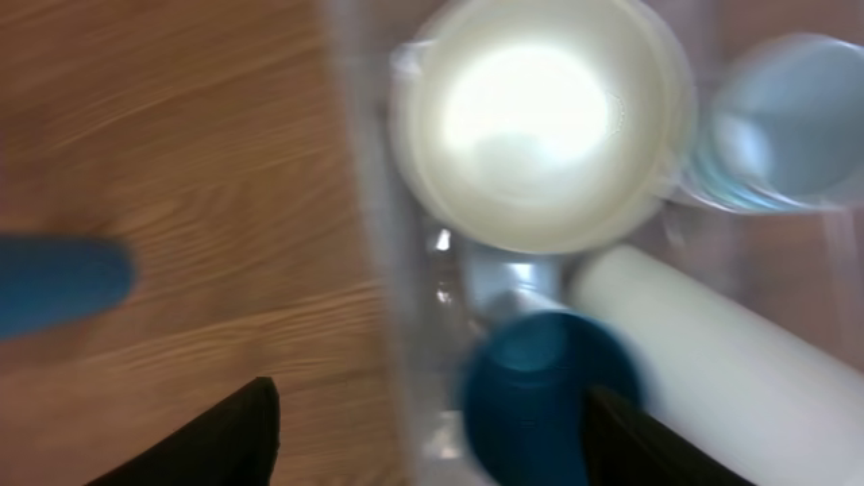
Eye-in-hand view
Prompt: Is the blue cup located at (68, 274) less than 80 centimeters from where the fingers end?
Options: Yes | No
Response: Yes

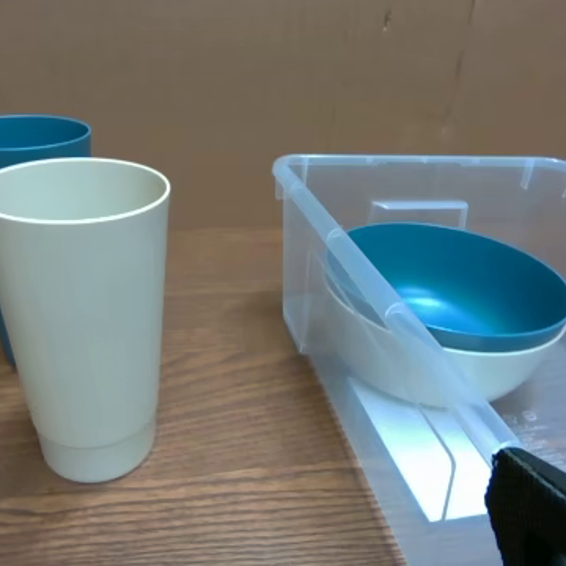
Prompt: Is the blue bowl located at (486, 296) less than 86 centimeters from where the fingers end?
Options: Yes | No
Response: Yes

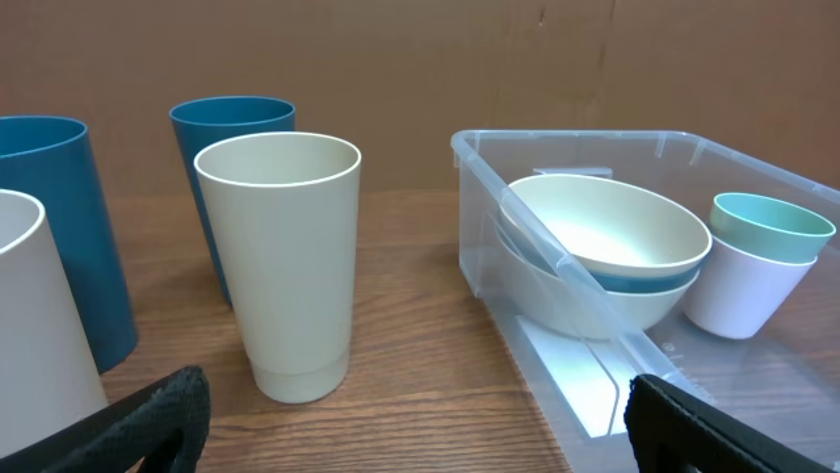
Prompt: Is the white bowl located at (631, 234) less than 71 centimeters from where the fingers end?
Options: No | Yes
Response: Yes

